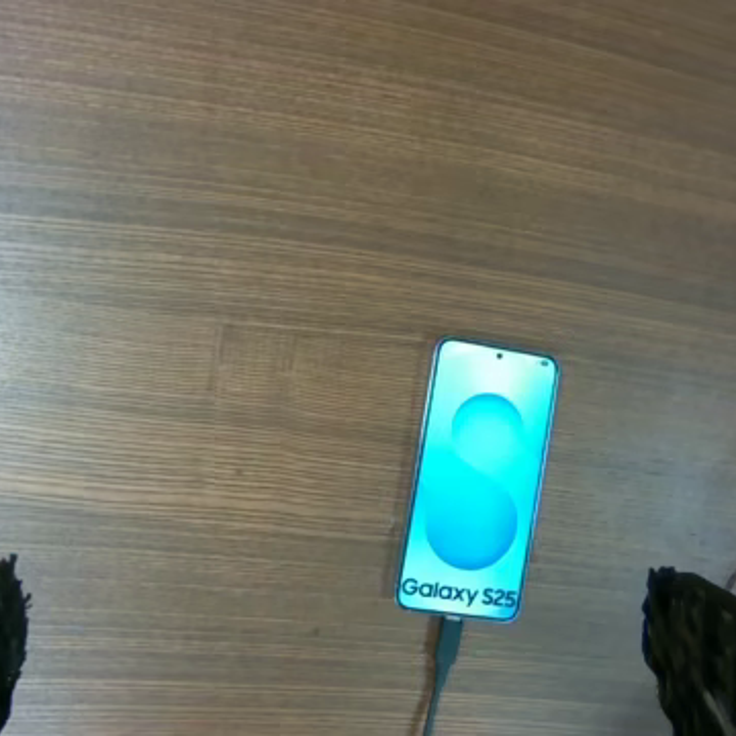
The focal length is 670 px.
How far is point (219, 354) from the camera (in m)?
0.341
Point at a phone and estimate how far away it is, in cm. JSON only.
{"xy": [493, 387], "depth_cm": 35.6}
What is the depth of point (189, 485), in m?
0.338
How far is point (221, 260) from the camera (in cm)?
34.2
